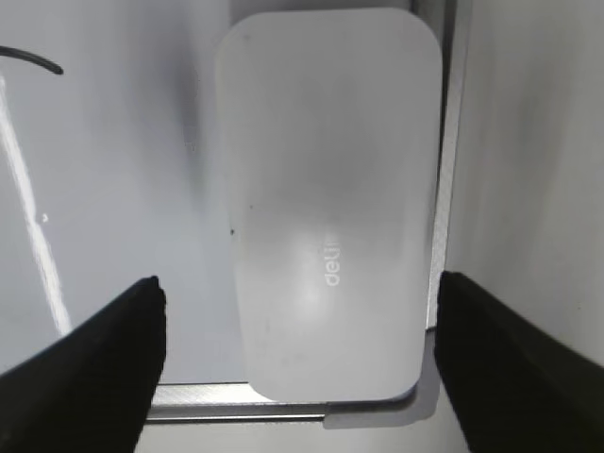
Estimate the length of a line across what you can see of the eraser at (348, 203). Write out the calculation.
Actual size: about 6.0 cm
Opposite edges: (229, 206), (433, 202)
Apparent size = sqrt((433 - 229)^2 + (206 - 202)^2) = 204 px
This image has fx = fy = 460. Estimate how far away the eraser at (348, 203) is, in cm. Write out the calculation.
Depth = focal length * actual size / apparent size = 460 * 6.0 / 204 = 13.5 cm
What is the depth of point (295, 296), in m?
0.146
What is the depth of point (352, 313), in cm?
14.9
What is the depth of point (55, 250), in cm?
17.7
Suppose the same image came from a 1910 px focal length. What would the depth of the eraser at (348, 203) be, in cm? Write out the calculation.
Depth = focal length * actual size / apparent size = 1910 * 6.0 / 204 = 56.2 cm
